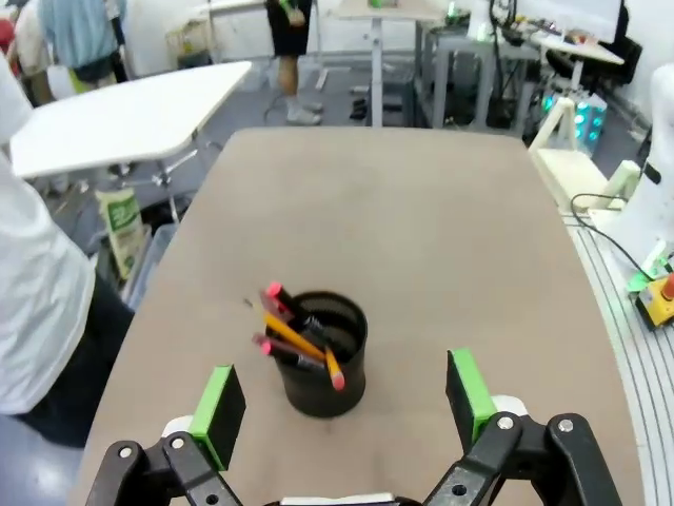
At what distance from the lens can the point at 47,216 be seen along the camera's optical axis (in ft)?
1.705

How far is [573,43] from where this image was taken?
5.992 ft

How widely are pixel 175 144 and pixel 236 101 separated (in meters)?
2.789

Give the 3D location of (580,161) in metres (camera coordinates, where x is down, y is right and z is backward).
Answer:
(-0.311, 0.770, -1.018)

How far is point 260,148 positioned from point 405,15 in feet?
5.544

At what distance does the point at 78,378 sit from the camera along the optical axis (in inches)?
21.43

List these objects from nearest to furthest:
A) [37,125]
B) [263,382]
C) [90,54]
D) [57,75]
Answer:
[263,382], [37,125], [90,54], [57,75]

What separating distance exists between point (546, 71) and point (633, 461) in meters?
2.943

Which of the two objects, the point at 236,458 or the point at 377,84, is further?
the point at 377,84

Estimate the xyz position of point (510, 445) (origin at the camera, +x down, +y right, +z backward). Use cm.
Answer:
(4.9, 4.5, -8.5)

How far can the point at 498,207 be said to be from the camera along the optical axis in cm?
55.6

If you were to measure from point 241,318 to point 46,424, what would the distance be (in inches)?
19.08

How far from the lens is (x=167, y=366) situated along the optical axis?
39.2 centimetres

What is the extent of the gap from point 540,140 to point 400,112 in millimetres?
1729

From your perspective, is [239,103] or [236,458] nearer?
[236,458]

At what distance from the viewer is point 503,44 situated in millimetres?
1895

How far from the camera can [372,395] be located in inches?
14.36

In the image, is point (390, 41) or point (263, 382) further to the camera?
point (390, 41)

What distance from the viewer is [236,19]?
318.0cm

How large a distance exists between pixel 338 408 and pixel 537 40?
2.420 m

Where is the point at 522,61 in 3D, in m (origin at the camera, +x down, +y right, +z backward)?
(-1.311, 1.222, -2.090)

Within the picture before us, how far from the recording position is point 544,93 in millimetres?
2258

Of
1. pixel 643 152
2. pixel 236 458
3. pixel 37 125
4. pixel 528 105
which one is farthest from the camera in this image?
pixel 643 152
